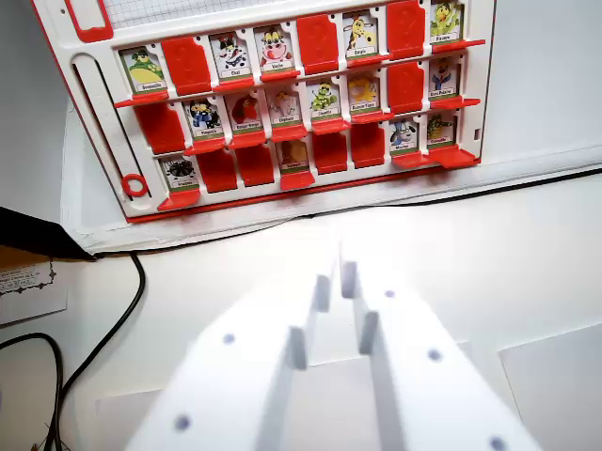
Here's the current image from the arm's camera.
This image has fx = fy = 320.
> What's the camera depth reading for the printed paper at x=28, y=287?
A) 23.0 in B) 47.4 in C) 11.2 in
C
> What's the distance from my viewpoint to the white sheet at x=560, y=385?
A) 9.5 in B) 15.6 in
A
> What's the distance from my viewpoint to the red-and-white flap board at x=94, y=113?
A) 9.5 in B) 32.0 in C) 17.4 in
A
> The point at x=66, y=389 closer than 4 in to the lens?
A) No B) Yes
A
> Estimate depth: the point at x=28, y=178.
A) 7.3 in B) 5.2 in C) 10.3 in D) 14.4 in
C
> Is the point at x=439, y=15 more remote from the camera than the point at x=237, y=230?
A) No B) Yes
A
> What's the range from the camera to the point at x=345, y=69?
A) 20.2 in B) 9.5 in
B
